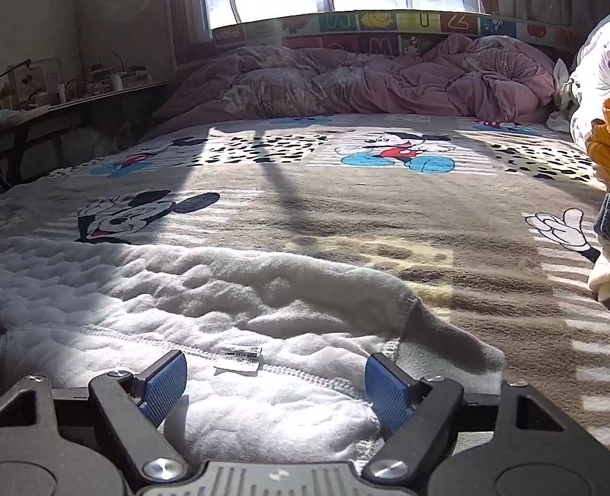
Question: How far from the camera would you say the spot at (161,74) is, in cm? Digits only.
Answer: 174.7

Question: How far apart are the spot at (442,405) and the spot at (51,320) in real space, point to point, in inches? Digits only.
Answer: 8.3

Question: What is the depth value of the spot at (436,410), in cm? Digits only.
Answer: 7.6

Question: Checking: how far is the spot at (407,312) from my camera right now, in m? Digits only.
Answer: 0.180

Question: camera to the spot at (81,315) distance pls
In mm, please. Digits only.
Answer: 195

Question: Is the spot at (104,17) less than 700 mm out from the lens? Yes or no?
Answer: no

